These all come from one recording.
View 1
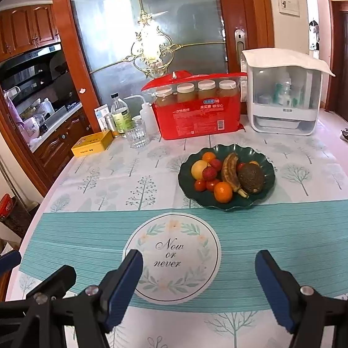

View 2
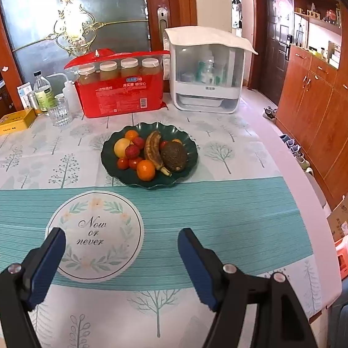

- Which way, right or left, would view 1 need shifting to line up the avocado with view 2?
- Left
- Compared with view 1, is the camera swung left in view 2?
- No
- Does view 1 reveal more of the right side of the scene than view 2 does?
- No
